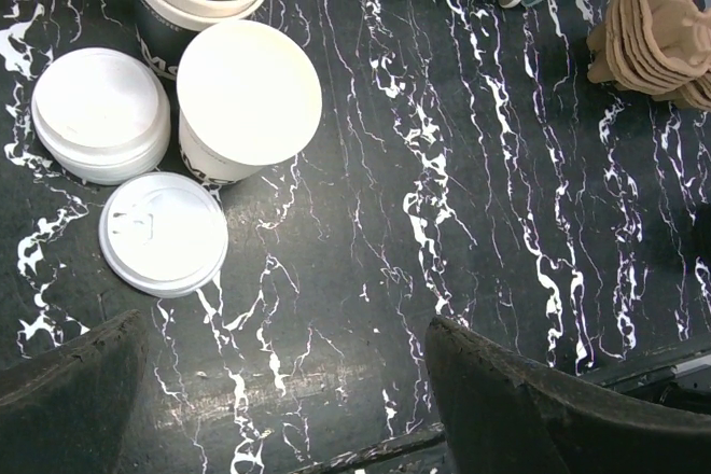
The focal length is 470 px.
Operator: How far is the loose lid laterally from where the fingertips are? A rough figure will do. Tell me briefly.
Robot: Roughly 90mm left for the loose lid.
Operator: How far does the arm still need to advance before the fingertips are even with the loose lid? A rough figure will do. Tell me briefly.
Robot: About 147mm, forward only.
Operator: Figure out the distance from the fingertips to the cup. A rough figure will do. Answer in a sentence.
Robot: That's about 170mm.
